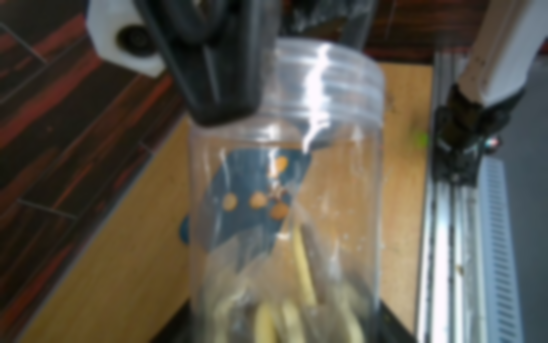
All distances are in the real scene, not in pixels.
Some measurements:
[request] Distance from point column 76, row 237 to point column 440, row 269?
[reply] 771 mm
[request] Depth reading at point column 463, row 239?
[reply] 340 mm
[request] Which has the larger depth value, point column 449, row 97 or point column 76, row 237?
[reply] point column 76, row 237
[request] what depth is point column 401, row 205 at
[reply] 393 mm
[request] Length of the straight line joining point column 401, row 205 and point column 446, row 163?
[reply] 128 mm
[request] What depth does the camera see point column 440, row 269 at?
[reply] 329 mm
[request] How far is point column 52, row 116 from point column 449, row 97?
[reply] 759 mm
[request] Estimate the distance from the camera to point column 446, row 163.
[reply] 400 mm
